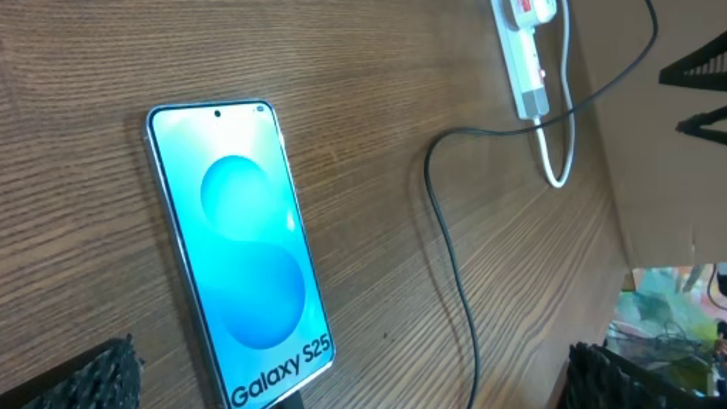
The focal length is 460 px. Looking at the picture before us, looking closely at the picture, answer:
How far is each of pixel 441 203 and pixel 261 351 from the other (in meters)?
0.209

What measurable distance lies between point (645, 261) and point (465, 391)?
673mm

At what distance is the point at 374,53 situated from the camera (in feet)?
1.100

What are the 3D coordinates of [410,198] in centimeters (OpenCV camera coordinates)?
(3.5, -0.4, 34.6)

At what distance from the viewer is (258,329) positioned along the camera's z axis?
0.718ft

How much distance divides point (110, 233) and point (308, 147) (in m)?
0.121

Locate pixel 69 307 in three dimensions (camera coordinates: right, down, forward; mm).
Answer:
(-108, 37, 167)

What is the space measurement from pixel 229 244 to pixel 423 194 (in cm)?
18.3

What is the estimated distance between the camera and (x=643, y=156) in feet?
2.661

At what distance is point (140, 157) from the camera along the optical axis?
19.5 cm

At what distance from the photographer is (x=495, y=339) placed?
421 millimetres

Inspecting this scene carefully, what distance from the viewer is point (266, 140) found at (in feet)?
0.780

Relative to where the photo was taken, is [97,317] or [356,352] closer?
[97,317]

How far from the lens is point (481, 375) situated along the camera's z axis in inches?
15.41

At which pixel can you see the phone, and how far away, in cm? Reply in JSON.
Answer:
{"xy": [241, 272], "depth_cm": 21.6}

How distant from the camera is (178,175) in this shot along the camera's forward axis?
0.655 feet

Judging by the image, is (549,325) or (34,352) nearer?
(34,352)

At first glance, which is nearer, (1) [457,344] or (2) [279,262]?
(2) [279,262]
